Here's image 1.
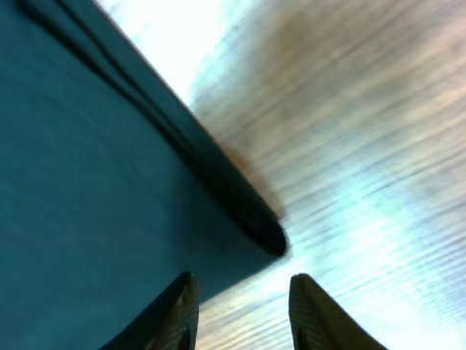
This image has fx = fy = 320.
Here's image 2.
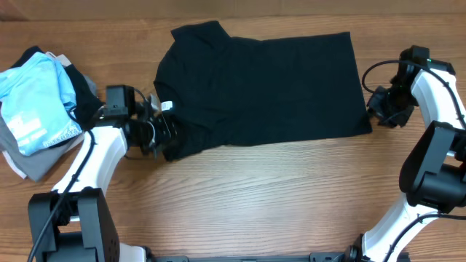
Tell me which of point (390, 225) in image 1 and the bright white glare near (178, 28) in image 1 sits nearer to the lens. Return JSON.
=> {"value": "bright white glare near (178, 28) in image 1"}
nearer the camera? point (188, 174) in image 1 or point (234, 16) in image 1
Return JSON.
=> {"value": "point (234, 16) in image 1"}
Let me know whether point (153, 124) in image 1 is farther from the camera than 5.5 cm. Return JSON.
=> {"value": true}
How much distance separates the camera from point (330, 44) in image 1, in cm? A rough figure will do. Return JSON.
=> {"value_cm": 11}
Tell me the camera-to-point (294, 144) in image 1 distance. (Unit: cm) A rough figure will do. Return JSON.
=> {"value_cm": 12}
